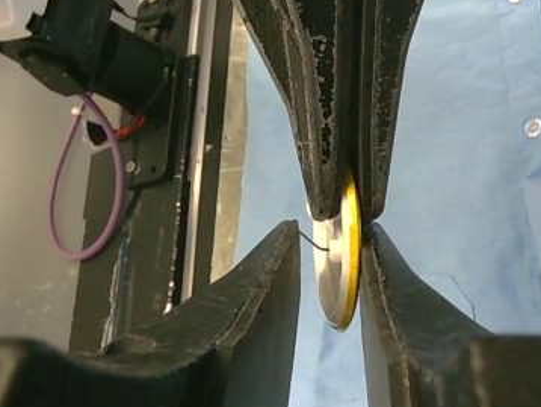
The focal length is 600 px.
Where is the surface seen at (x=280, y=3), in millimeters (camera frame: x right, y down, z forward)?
(2, -42, 123)

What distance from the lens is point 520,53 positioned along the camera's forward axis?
332 millimetres

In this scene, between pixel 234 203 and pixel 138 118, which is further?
pixel 138 118

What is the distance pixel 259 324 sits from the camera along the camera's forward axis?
98mm

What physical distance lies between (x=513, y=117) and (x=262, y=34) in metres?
0.23

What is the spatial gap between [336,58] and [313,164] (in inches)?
0.96

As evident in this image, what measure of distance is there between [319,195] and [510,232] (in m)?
0.22

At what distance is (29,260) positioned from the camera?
2.016 ft

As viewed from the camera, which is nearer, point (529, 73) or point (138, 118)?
point (529, 73)

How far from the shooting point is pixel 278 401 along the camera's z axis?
0.13 metres

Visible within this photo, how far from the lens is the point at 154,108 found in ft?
1.76

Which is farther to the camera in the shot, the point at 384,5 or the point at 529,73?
the point at 529,73

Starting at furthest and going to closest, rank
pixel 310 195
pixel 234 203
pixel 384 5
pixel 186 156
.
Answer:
pixel 186 156 → pixel 234 203 → pixel 310 195 → pixel 384 5

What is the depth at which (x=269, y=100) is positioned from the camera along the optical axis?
0.46 metres

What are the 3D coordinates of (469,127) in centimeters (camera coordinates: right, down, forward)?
(11.9, -4.5, 34.4)

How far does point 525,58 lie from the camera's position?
32.8 cm

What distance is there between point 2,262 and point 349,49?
614 mm

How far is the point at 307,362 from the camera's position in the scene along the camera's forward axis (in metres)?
0.36

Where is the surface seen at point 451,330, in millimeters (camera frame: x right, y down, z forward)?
(24, 17, 79)

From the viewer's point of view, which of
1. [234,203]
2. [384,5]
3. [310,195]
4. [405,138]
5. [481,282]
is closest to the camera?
[384,5]

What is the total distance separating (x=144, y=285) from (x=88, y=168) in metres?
0.15

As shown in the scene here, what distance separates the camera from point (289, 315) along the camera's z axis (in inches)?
5.50

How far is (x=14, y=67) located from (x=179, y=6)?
306mm
